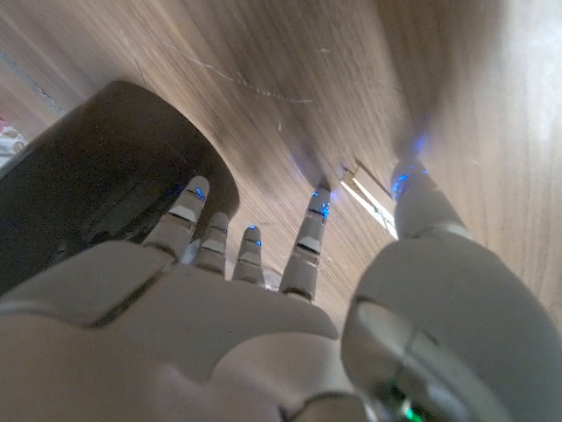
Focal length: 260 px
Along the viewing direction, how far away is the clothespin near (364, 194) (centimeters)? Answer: ~17.1cm
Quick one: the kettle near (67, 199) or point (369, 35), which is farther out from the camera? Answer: the kettle near (67, 199)
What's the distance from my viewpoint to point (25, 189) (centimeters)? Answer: ~17.4cm
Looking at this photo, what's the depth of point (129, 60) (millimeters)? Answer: ~194mm
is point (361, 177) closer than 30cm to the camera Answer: yes
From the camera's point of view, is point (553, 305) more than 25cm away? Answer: no
